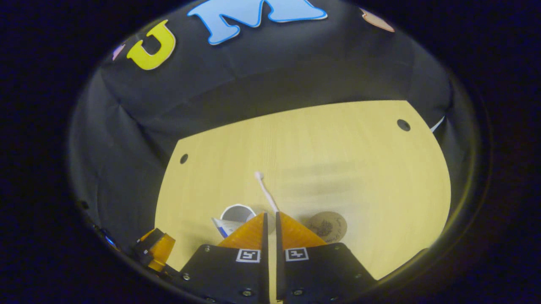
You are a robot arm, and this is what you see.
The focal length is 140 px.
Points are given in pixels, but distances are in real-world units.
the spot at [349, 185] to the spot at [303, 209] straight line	4 inches
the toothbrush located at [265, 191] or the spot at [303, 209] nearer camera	the spot at [303, 209]
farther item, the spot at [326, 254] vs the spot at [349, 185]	the spot at [349, 185]
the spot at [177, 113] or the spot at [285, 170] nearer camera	the spot at [285, 170]
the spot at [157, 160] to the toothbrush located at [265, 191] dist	32 inches
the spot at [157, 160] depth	27 inches
